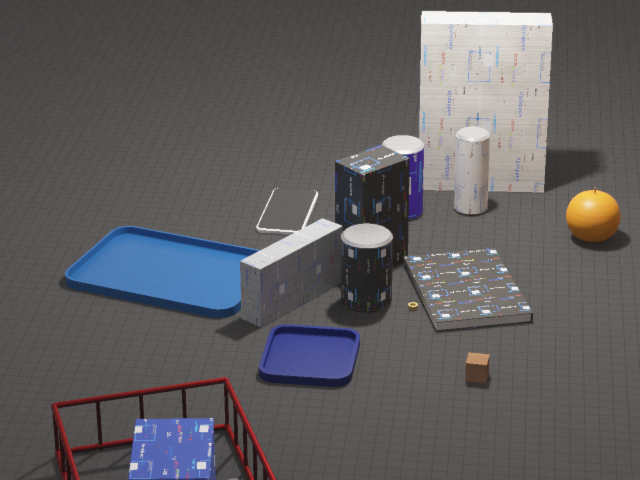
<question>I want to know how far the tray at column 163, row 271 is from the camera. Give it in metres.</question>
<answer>2.88m</answer>
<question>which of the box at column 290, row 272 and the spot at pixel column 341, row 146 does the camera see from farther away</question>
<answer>the spot at pixel column 341, row 146</answer>
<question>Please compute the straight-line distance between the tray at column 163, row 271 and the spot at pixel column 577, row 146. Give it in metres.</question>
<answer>0.81m</answer>
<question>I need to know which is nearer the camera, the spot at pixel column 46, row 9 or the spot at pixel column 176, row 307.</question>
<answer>the spot at pixel column 176, row 307</answer>
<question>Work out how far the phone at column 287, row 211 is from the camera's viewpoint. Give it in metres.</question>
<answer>3.05m</answer>
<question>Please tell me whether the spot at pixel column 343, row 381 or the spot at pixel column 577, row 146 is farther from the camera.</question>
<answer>the spot at pixel column 577, row 146</answer>
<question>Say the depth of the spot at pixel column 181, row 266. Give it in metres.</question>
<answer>2.90m</answer>
